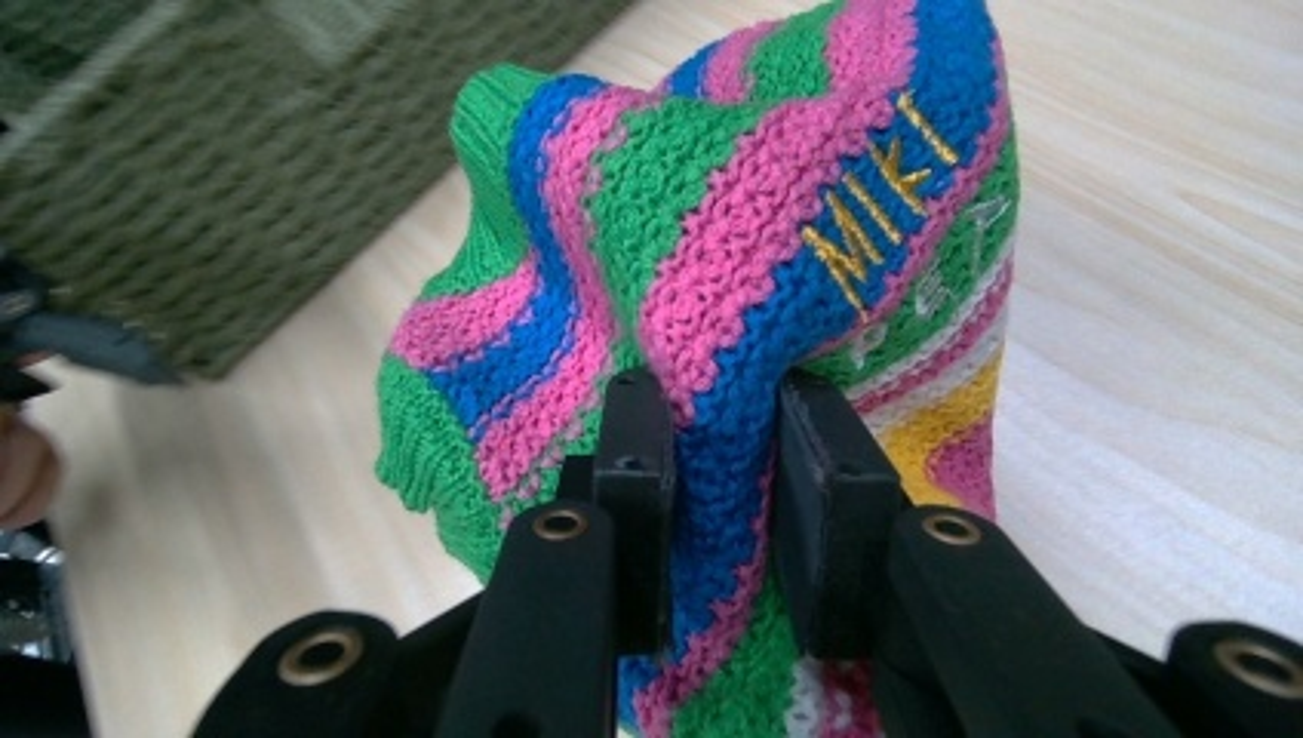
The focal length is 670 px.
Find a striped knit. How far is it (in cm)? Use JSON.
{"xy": [745, 222], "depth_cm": 8.6}
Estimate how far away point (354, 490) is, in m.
0.272
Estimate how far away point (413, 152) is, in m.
0.311
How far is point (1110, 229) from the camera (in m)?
0.210
